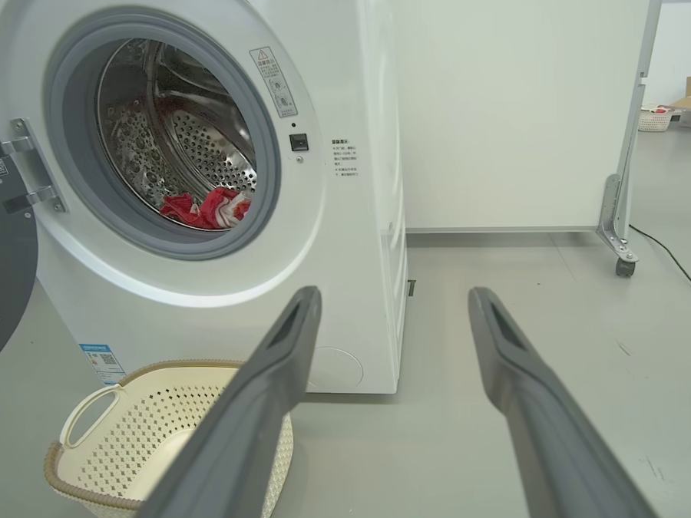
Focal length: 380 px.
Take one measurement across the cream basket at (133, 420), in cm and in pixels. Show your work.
Physical size ≈ 21.5 cm
Endpoints: (76, 500), (176, 360)
Apparent size = √((176 − 76)² + (500 − 360)²) = 172 px
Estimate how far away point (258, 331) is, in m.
0.582
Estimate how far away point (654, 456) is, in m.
0.537
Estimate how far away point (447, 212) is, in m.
1.093
